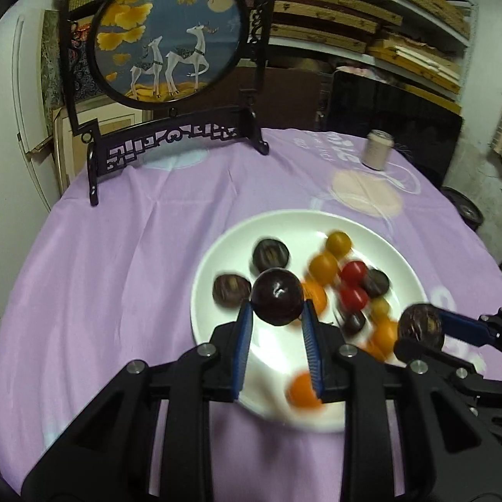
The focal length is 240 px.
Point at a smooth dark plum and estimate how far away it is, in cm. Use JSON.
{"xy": [277, 296], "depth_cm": 11.0}
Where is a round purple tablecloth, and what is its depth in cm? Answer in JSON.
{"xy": [121, 270], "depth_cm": 24.8}
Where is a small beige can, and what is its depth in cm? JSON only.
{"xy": [377, 154], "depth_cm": 49.3}
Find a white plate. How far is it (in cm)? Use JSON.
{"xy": [221, 254], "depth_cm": 25.2}
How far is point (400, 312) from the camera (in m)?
0.24
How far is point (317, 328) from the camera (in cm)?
9.3
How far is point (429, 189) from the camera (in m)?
0.49
